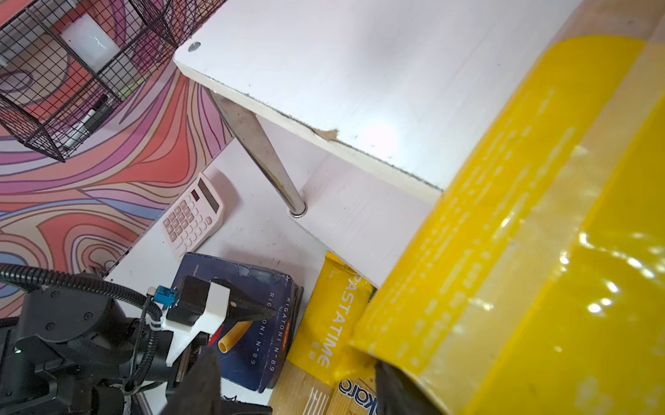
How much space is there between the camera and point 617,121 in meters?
0.093

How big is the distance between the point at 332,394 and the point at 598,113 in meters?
0.402

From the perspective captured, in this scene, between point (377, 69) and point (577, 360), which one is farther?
point (377, 69)

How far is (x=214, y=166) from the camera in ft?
2.190

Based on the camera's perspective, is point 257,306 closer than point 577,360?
No

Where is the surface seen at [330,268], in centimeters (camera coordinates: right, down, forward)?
(-0.6, 8.7, 47.6)

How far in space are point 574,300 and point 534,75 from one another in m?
0.079

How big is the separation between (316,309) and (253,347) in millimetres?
99

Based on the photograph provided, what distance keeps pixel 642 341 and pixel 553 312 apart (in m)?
0.015

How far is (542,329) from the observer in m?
0.075

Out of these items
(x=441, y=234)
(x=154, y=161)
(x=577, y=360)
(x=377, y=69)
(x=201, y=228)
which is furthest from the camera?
(x=154, y=161)

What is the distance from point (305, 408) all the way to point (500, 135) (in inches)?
15.55

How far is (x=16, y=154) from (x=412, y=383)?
0.679m

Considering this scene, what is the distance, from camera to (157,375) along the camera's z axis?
293 millimetres

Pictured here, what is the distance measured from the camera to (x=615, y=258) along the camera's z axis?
7.8 centimetres

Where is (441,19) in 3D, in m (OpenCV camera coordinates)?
(0.062, -0.103, 0.180)

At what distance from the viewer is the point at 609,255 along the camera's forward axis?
0.257ft

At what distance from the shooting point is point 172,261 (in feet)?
1.904

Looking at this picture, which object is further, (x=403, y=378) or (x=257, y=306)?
(x=257, y=306)

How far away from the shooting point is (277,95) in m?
0.187

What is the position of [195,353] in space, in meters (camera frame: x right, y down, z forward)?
(-0.145, 0.144, 0.310)

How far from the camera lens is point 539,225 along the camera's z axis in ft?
0.280

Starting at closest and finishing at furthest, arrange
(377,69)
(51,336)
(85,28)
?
(377,69), (51,336), (85,28)
